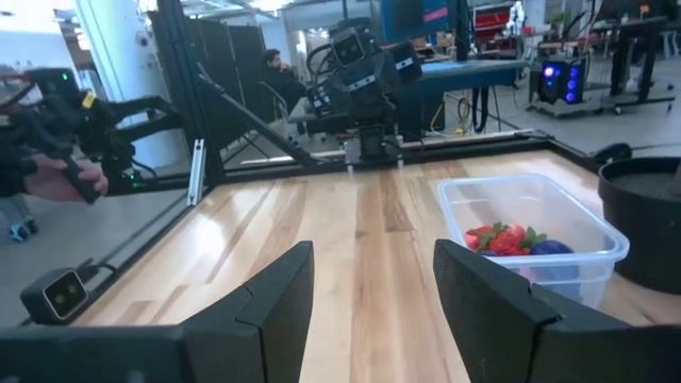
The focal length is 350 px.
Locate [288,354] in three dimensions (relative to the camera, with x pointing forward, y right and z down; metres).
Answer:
(0.075, -0.012, 0.035)

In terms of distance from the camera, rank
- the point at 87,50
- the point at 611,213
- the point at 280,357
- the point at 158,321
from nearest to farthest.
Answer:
the point at 280,357 < the point at 611,213 < the point at 158,321 < the point at 87,50

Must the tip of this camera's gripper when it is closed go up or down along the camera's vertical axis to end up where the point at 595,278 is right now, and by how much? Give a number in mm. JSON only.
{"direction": "down", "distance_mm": 43}

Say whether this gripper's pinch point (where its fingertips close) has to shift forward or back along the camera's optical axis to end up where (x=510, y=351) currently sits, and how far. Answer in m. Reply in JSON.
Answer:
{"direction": "back", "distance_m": 0.043}

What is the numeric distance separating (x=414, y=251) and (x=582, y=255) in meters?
0.207

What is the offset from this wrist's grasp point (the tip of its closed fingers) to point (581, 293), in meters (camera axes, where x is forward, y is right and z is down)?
(0.152, 0.172, 0.057)

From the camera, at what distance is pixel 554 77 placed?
14.390ft

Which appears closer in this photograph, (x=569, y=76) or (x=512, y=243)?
(x=512, y=243)

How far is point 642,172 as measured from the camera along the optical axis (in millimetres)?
365

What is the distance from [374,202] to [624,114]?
478.1 cm

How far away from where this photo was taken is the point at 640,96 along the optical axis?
3984mm

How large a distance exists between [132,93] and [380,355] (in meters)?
4.354

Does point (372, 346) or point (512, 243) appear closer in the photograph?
point (372, 346)

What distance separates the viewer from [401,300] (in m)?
0.354

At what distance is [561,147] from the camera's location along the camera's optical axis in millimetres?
686

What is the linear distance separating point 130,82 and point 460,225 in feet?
14.092

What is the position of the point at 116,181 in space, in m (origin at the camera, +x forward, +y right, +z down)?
(0.803, -0.527, -0.030)

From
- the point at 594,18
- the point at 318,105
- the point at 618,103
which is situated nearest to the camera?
the point at 318,105

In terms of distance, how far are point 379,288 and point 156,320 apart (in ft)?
0.803

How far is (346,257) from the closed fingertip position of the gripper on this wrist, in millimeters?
339

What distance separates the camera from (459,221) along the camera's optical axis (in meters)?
0.416

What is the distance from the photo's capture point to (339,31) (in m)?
0.558

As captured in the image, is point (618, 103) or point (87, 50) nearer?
point (87, 50)

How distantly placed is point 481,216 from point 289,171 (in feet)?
1.528

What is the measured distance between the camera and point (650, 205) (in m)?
0.288

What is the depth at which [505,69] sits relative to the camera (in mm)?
1115

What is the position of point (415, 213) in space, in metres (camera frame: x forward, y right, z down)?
(0.532, 0.113, 0.029)
